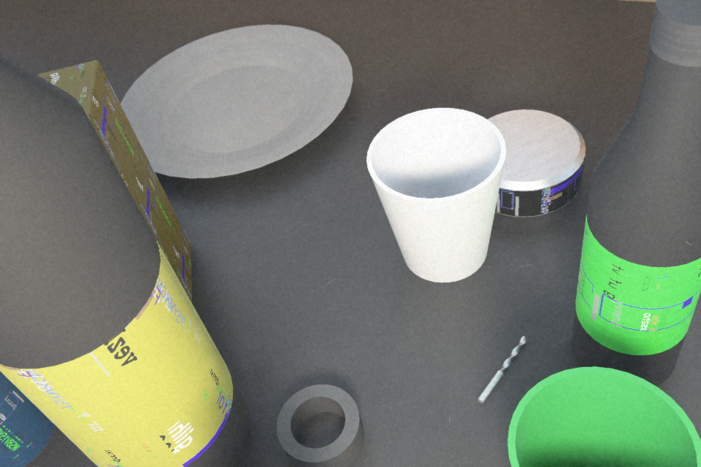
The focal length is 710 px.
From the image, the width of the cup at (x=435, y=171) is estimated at 7.7 centimeters.
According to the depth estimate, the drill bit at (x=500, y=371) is 42.4 centimeters from the camera.
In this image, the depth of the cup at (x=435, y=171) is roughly 48.7 centimeters.
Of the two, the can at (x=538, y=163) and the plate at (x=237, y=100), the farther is the plate.
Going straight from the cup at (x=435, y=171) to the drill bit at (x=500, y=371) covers 14.4 centimeters.
